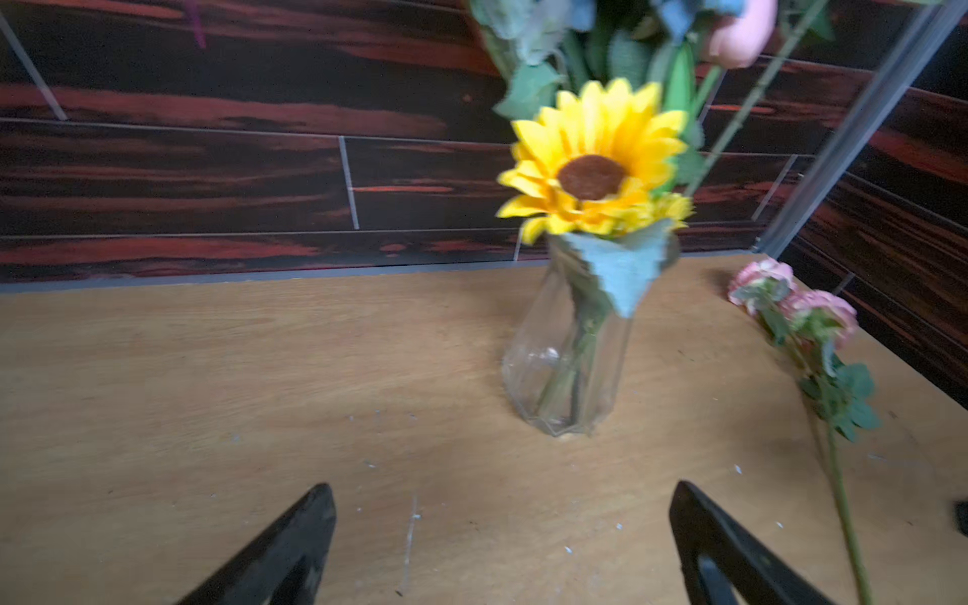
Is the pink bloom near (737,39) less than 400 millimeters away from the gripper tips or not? yes
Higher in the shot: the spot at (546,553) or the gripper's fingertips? the gripper's fingertips
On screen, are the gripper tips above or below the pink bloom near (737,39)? below
